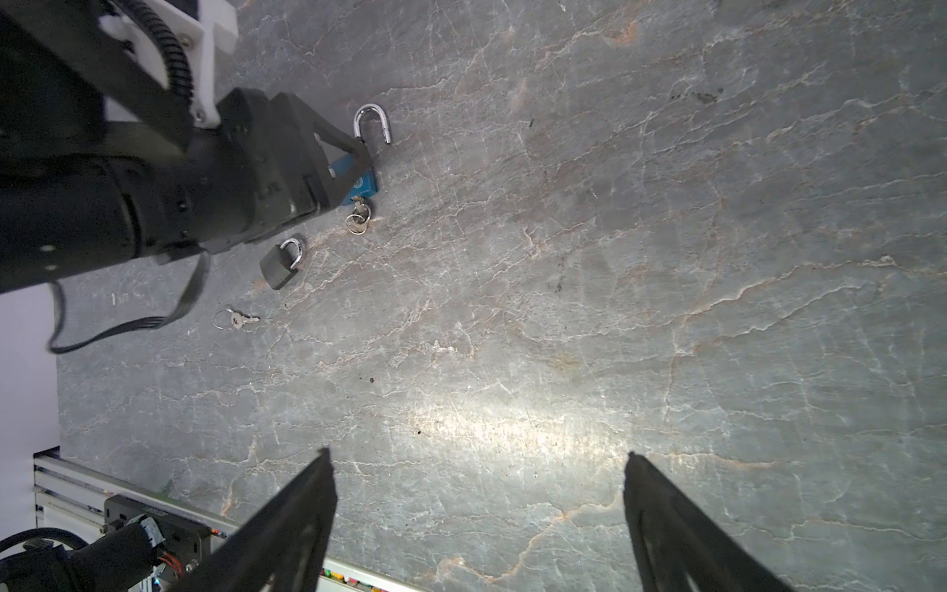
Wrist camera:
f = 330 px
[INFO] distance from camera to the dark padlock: 319 millimetres
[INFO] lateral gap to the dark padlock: 190 millimetres left
